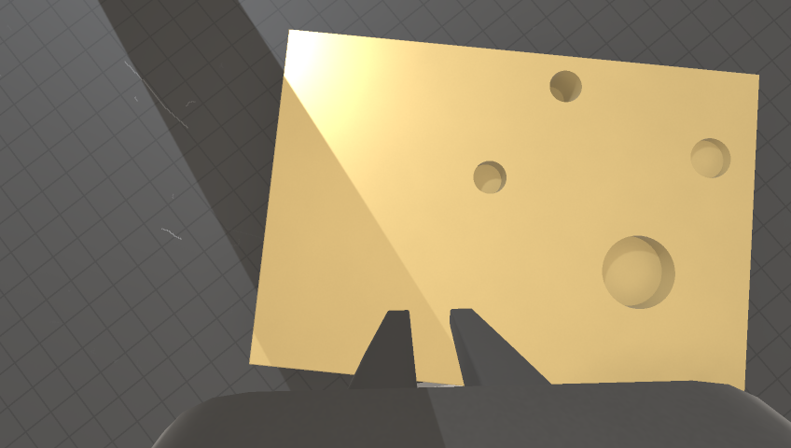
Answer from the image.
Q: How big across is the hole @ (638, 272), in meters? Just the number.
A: 0.032
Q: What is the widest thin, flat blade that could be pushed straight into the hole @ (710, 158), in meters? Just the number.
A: 0.018
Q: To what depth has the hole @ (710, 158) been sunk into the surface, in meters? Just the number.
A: 0.003
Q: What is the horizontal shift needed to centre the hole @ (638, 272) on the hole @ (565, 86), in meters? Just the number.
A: 0.089
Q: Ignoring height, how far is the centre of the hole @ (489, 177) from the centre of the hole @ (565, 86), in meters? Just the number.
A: 0.055
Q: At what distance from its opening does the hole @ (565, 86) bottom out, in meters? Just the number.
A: 0.016
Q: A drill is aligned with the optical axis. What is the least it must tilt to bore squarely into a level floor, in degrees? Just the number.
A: 3
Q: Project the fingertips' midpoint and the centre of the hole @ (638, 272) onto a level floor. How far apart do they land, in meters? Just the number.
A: 0.097
